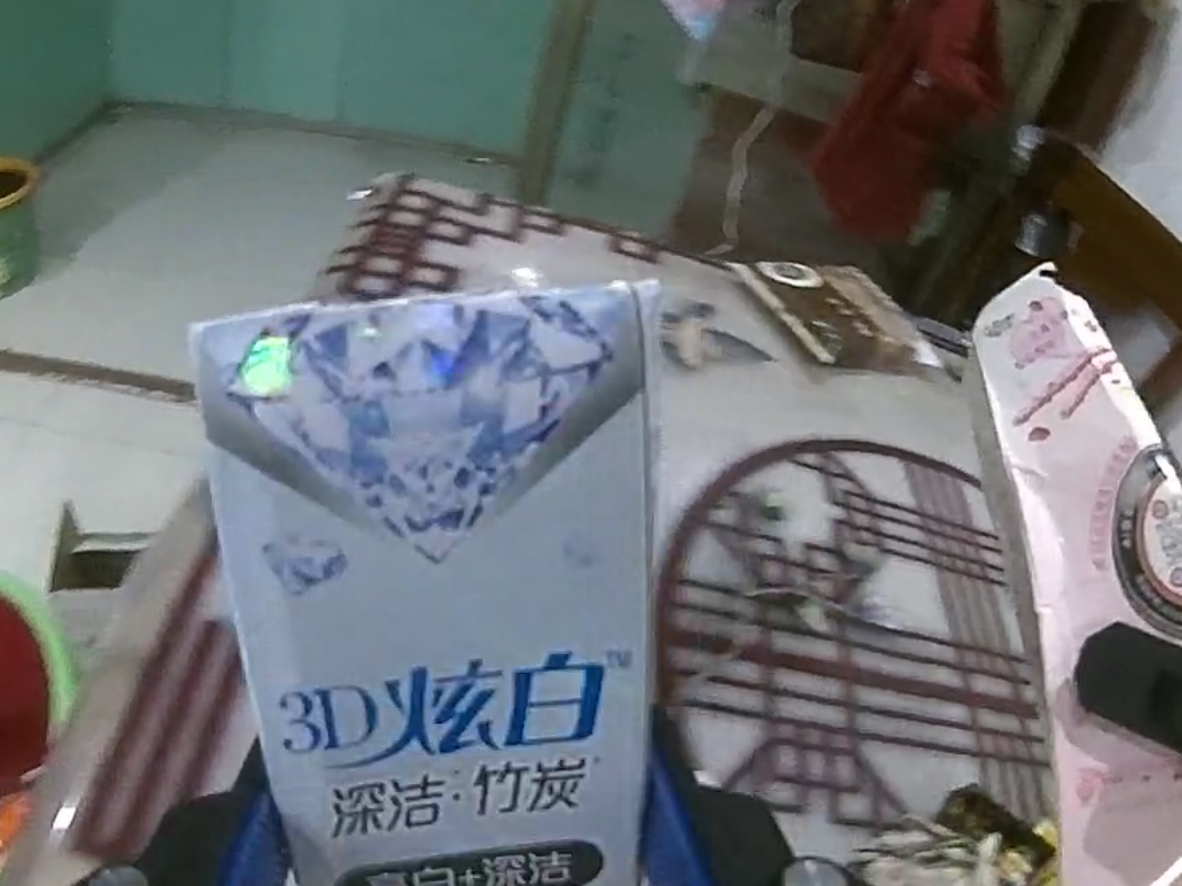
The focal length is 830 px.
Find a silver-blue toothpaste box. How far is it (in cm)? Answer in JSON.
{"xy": [441, 669], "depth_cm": 8.9}
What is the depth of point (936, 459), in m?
0.548
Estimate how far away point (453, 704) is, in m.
0.091
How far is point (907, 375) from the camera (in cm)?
62.1
